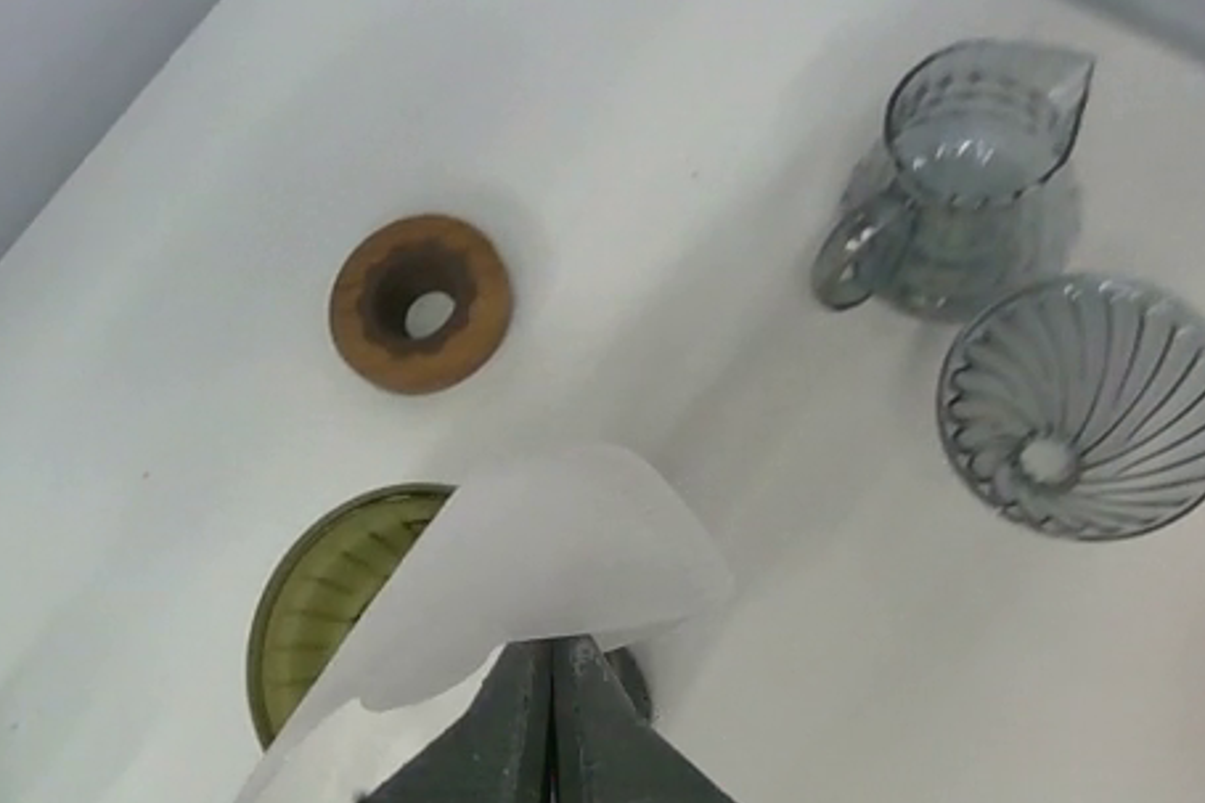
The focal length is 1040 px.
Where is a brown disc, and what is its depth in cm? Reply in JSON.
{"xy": [419, 255], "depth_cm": 55.2}
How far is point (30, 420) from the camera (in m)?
0.62
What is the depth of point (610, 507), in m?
0.16
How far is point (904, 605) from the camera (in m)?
0.48
